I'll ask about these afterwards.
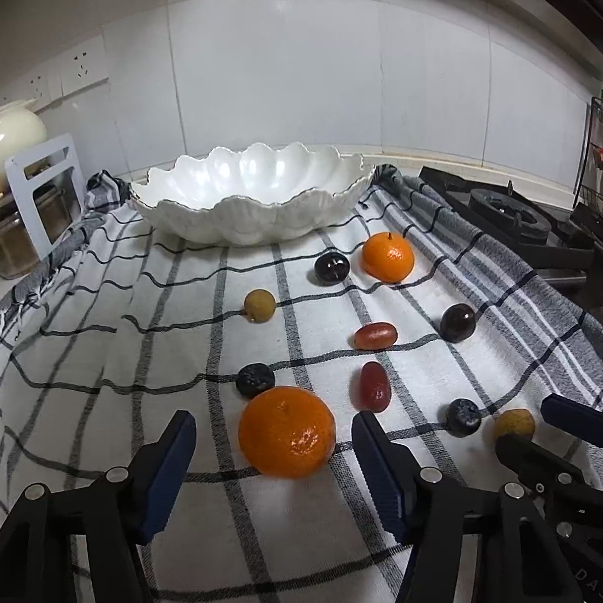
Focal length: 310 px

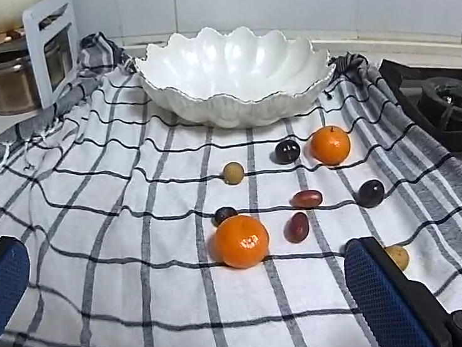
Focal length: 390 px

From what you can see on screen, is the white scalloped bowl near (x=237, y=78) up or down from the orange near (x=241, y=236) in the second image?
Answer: Up
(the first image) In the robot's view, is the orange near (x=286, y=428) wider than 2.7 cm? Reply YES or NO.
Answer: YES
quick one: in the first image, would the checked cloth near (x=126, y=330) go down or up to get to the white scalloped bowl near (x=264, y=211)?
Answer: Up
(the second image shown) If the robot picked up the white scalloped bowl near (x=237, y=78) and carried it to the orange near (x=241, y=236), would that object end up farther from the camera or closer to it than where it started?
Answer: Closer
